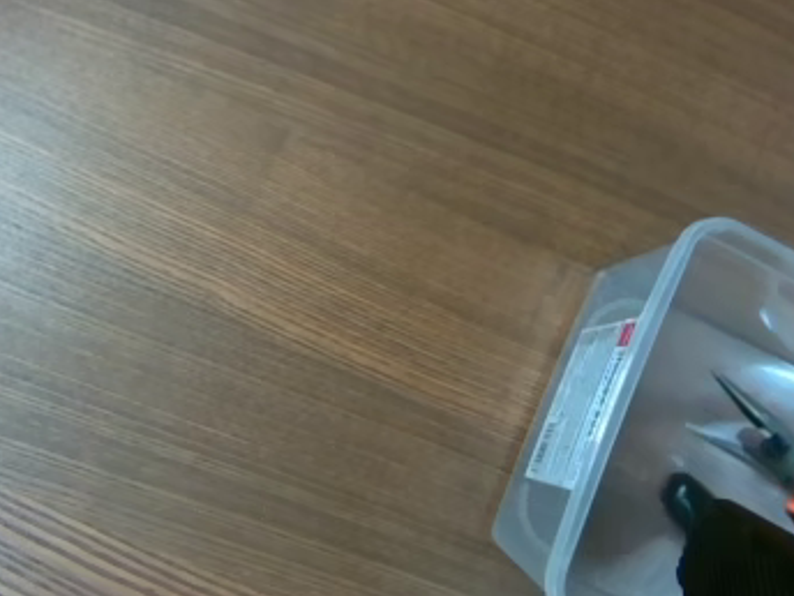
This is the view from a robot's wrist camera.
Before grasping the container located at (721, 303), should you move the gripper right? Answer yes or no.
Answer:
Yes
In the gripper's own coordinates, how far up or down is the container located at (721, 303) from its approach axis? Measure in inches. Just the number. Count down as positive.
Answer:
5.1
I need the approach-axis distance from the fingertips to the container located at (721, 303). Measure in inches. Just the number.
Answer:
11.9
